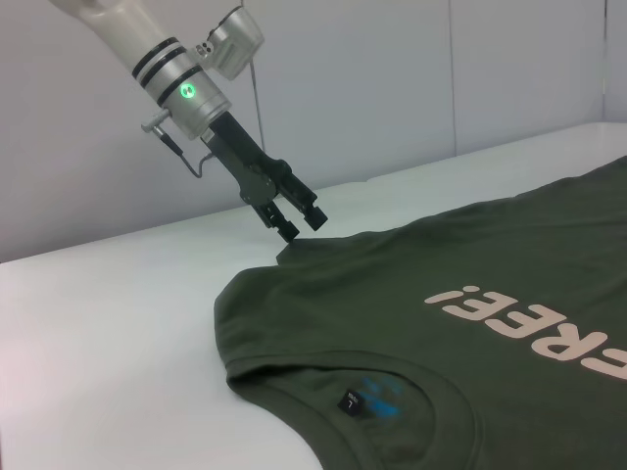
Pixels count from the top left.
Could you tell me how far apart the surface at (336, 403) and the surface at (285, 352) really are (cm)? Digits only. 7.8
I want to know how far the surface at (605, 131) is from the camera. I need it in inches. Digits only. 45.9
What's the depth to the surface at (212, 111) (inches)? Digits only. 23.5
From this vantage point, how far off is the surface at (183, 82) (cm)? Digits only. 59.0
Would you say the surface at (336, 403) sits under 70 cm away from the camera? yes
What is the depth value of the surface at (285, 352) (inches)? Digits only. 16.5
